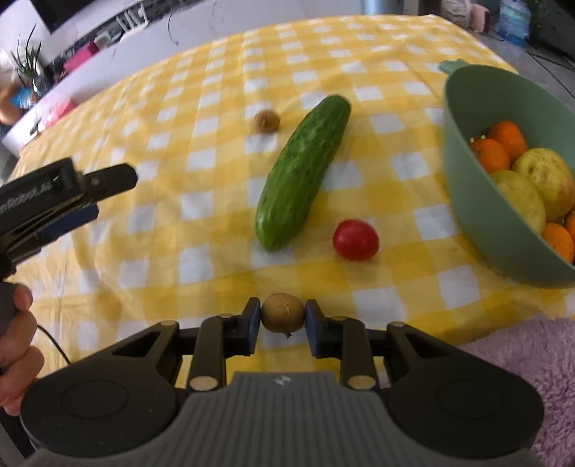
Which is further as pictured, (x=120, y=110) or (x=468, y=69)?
(x=120, y=110)

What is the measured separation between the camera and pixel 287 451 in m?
0.037

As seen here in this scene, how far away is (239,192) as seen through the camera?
221 millimetres

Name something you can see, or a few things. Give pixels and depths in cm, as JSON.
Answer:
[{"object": "tomato", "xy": [355, 239], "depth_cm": 16.5}, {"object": "green bowl", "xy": [474, 200], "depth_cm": 12.3}]

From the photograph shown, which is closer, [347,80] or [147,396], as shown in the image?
[147,396]

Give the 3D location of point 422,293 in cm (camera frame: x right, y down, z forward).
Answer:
(9.2, 3.5, 16.0)

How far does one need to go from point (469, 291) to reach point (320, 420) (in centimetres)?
16.3

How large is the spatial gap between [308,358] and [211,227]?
4.84 inches

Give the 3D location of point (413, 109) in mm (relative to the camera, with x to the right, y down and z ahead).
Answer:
(135, -136, 232)

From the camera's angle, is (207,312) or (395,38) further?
(395,38)

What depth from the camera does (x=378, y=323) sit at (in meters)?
0.158

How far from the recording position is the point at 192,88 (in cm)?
32.3

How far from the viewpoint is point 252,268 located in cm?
18.9

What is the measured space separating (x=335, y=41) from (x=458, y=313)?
0.394 m

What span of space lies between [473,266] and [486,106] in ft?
0.484

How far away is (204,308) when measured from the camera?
0.599 ft

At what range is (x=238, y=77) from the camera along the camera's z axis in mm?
311

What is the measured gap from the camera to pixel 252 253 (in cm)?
19.4
